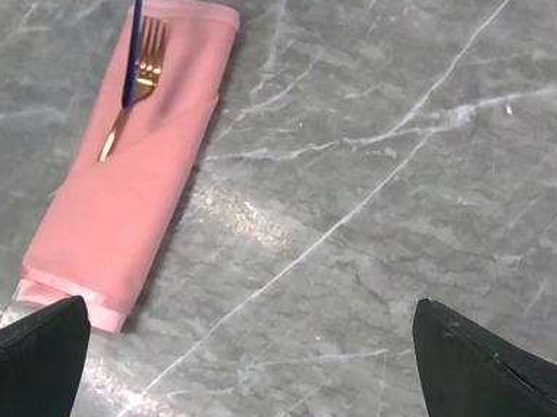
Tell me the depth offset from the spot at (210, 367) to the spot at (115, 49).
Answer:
2.5in
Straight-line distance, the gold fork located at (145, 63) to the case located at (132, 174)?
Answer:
3.3in
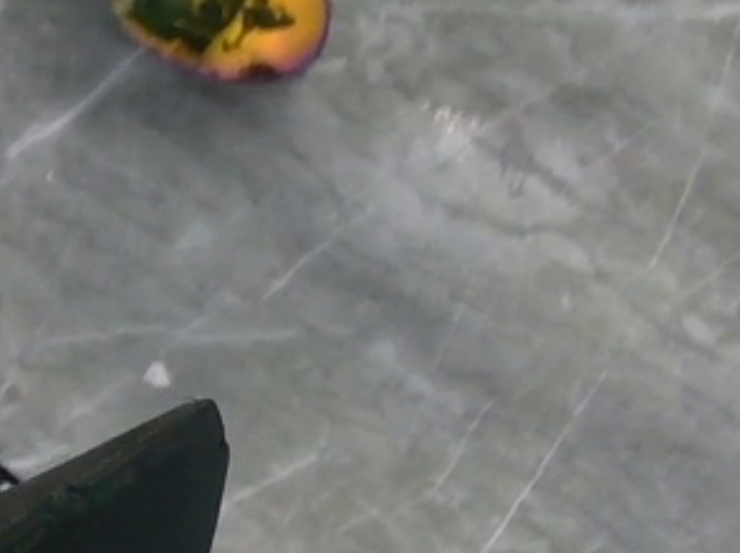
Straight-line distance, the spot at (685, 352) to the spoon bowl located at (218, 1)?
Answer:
6.0in
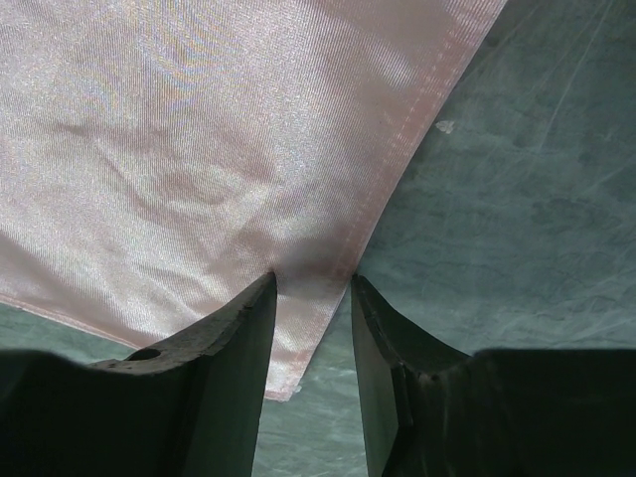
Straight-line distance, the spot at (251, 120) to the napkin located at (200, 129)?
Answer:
0.7in
